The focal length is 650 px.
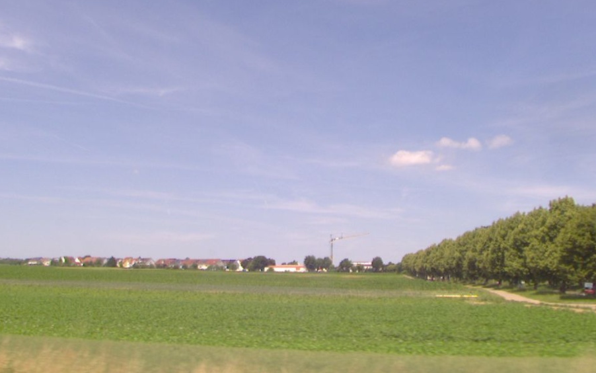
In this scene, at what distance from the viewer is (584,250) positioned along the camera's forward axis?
66.8 metres

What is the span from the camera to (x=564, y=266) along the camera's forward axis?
6818 centimetres

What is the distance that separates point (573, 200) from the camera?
261 ft

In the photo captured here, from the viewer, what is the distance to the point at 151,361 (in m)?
15.6

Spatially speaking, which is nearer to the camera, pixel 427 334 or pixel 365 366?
pixel 365 366

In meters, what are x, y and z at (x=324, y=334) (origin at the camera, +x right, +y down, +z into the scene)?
(1.21, 6.43, 28.89)

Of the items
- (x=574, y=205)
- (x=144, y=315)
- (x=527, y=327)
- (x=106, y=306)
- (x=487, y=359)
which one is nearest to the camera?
(x=487, y=359)

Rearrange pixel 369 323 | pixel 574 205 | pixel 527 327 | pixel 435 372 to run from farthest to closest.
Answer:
pixel 574 205, pixel 369 323, pixel 527 327, pixel 435 372

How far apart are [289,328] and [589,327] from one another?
14.1 m

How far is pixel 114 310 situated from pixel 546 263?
54.3 m

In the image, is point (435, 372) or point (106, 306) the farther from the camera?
point (106, 306)

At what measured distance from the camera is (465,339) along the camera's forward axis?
1060 inches

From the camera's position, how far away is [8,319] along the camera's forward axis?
3359 centimetres

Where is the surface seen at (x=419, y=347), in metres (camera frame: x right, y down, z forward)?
(4.21, 5.39, 22.33)

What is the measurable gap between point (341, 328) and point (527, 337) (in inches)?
339

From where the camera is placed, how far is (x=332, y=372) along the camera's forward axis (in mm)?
14023

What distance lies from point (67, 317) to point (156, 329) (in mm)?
9891

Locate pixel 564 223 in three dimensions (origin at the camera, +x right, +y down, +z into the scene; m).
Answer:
(31.89, 4.38, 78.66)

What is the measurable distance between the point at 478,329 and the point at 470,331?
0.93m

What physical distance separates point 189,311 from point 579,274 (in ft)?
141

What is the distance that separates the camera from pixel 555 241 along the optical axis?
257ft

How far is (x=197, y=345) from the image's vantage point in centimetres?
2114
